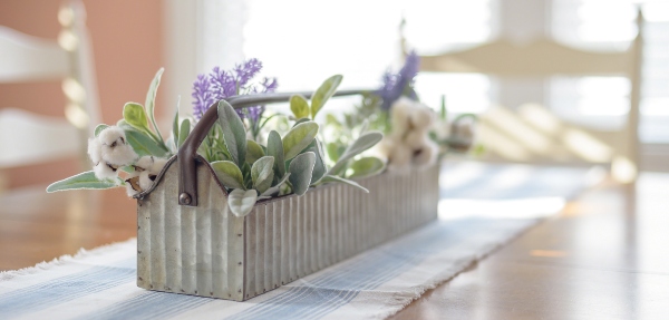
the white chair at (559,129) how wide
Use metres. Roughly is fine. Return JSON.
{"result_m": 0.4}
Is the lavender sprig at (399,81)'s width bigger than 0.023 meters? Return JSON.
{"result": true}
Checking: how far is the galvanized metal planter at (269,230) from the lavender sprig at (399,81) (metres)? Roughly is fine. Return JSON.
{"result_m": 0.5}
